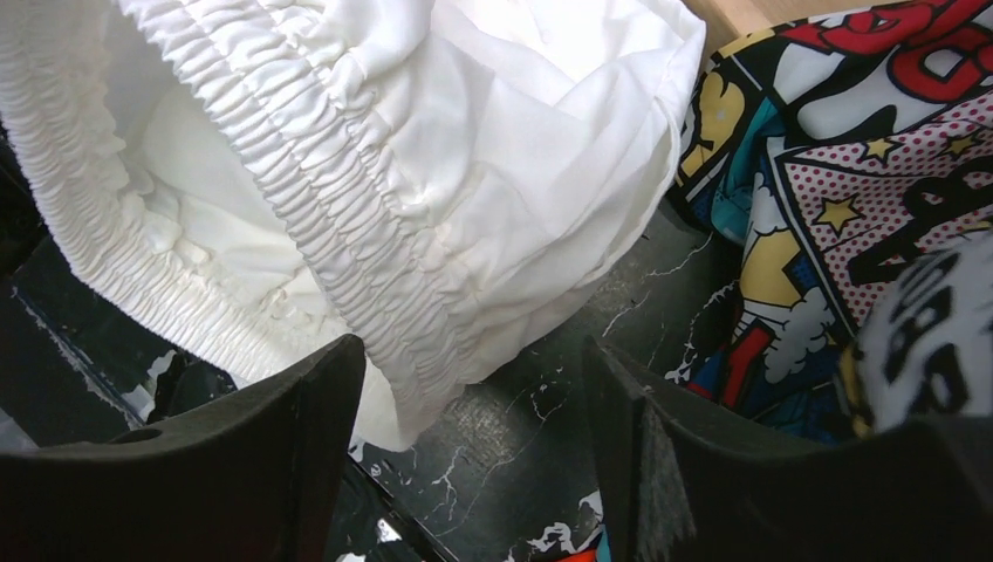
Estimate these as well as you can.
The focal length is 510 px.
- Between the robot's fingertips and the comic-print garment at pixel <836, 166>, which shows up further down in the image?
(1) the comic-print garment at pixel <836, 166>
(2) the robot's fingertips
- (2) the robot's fingertips
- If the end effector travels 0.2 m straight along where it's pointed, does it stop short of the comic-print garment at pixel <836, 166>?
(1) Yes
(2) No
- (2) No
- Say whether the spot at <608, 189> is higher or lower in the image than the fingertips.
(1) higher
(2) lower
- (1) higher
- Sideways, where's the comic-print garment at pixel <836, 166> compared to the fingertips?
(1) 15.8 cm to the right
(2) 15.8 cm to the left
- (1) 15.8 cm to the right
